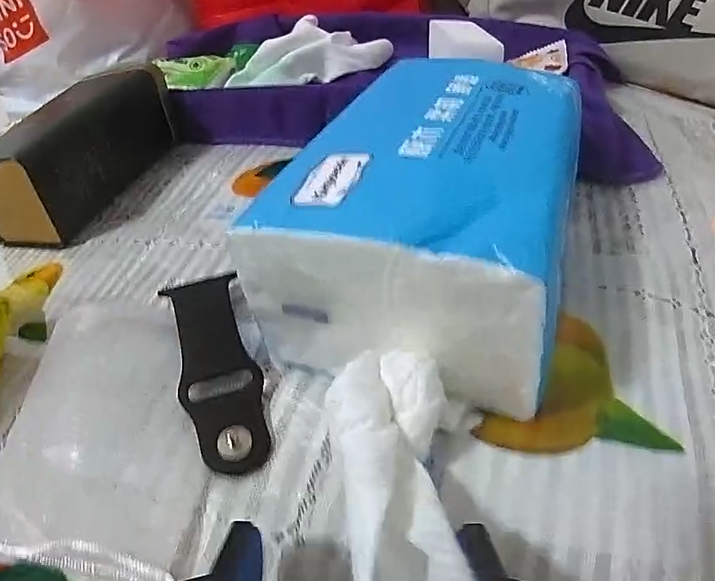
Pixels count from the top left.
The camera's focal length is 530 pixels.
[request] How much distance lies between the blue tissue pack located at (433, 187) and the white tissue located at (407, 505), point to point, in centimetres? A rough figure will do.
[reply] 8cm
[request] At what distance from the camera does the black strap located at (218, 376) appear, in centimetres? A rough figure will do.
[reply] 17cm
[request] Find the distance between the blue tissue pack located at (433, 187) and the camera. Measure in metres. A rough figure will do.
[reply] 0.14m
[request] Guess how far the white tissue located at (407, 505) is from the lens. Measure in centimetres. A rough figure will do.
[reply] 11cm
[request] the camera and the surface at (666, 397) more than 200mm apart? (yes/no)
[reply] no
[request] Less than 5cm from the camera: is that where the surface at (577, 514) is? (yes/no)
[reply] no
